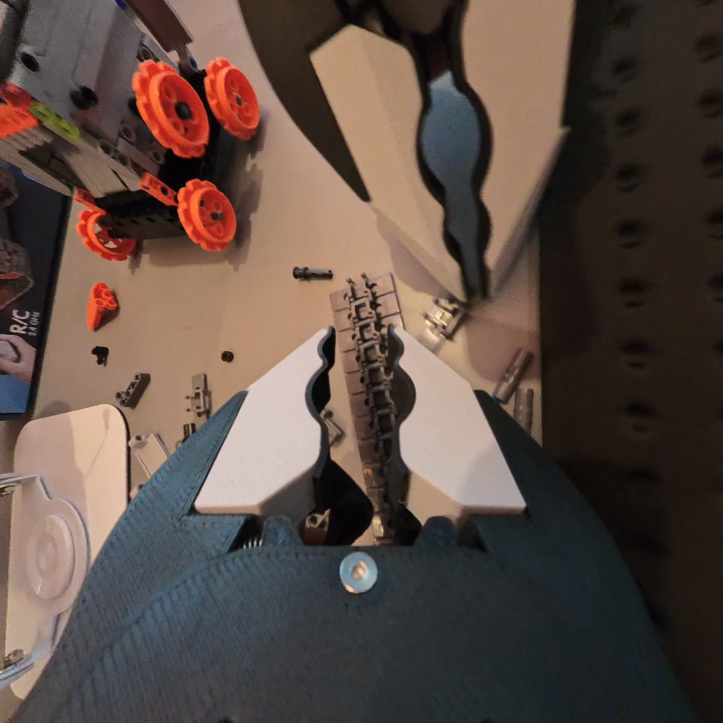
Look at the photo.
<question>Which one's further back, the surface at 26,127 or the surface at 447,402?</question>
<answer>the surface at 26,127</answer>
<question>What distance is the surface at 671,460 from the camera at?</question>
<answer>roughly 0.10 m</answer>
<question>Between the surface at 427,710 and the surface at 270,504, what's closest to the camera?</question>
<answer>the surface at 427,710</answer>
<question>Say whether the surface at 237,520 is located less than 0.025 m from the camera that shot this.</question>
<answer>nope</answer>
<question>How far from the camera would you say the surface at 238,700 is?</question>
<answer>roughly 0.04 m</answer>
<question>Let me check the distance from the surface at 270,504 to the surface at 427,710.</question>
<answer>roughly 0.04 m</answer>
